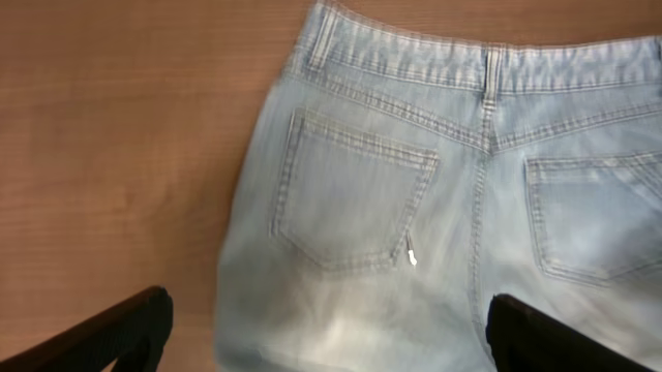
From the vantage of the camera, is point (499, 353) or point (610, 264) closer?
point (499, 353)

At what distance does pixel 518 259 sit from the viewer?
320 millimetres

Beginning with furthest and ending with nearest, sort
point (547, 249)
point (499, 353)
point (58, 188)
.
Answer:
point (547, 249) > point (58, 188) > point (499, 353)

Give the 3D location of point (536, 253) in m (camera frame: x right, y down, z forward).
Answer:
(0.196, 0.064, 0.320)

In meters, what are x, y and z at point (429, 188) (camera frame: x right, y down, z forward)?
(0.090, 0.001, 0.311)

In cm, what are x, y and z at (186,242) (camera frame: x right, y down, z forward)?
(-13.3, 5.0, 30.6)

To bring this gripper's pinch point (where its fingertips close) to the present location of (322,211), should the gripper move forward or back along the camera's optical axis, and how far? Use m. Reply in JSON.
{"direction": "forward", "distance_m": 0.214}

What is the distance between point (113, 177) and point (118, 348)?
0.274 meters

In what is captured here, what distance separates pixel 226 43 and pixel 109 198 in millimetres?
174

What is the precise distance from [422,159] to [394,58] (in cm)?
9.5

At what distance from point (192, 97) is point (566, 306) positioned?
1.329ft

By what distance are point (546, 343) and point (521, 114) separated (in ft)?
0.953

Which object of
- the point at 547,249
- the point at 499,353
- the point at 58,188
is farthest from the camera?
the point at 547,249

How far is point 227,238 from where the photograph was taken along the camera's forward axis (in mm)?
307

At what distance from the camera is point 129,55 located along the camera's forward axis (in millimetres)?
292

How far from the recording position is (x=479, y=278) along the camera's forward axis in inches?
12.60

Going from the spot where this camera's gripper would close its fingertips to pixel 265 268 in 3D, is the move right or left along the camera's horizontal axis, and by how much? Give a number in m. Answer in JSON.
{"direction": "left", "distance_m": 0.061}

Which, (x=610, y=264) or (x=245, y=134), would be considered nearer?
(x=245, y=134)

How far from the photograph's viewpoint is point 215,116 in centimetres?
29.9

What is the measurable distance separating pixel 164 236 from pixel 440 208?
0.834ft

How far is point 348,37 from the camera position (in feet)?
0.978

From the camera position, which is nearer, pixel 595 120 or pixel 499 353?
pixel 499 353

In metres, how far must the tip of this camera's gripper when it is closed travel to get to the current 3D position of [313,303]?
0.233

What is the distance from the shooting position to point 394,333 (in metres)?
0.321

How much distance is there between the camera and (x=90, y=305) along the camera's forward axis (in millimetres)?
306

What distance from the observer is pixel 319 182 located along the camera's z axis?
1.007 ft

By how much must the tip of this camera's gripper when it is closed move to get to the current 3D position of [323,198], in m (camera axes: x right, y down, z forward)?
(-0.007, -0.023, 0.213)
